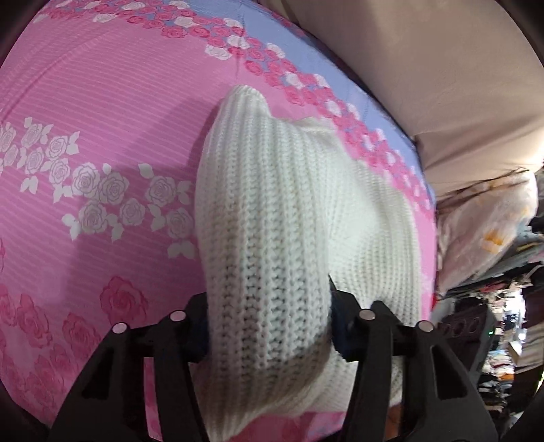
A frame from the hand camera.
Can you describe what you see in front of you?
I see a soft white piece of cloth bunched up between my two dark gripper fingers. Under it is a pink fabric printed with white and darker pink roses, with a bluish band near one edge. Curved, distorted views of pale and dark shapes fill the right side.

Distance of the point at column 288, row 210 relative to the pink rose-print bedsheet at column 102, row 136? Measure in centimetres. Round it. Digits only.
16

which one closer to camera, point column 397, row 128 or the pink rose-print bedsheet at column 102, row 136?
pink rose-print bedsheet at column 102, row 136

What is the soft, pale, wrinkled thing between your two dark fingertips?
It is a piece of white cloth, possibly a garment.

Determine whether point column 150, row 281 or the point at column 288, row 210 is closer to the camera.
point at column 288, row 210

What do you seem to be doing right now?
I seem to be gripping a piece of cloth, perhaps to pick it up or fold it.

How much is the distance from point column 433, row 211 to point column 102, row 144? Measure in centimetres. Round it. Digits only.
82

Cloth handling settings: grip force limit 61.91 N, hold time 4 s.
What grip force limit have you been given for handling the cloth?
61.91 N

